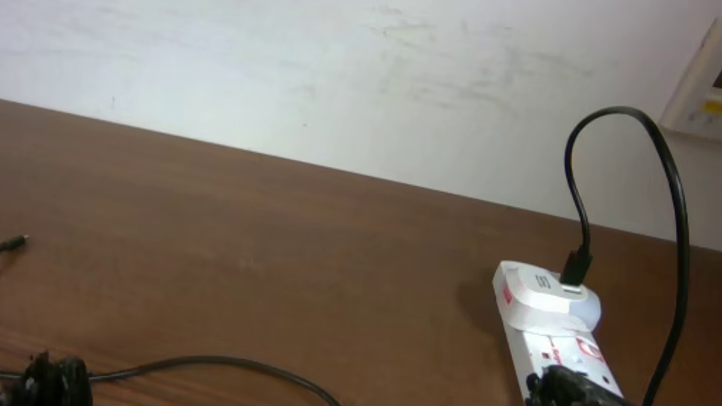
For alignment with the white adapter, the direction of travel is right.
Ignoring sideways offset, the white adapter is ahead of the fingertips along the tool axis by 210 mm.
